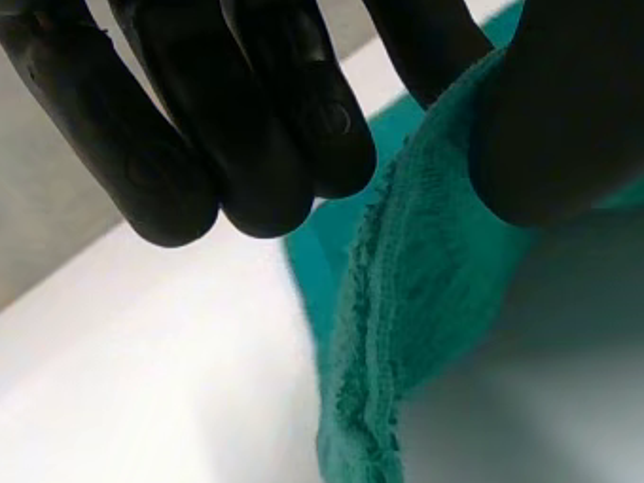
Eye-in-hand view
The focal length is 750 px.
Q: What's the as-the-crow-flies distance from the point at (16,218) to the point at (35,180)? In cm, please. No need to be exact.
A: 3 cm
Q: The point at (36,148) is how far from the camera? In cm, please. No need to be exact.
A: 50 cm
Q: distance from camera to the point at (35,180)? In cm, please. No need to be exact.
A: 50 cm
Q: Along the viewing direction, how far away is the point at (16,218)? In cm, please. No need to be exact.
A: 51 cm
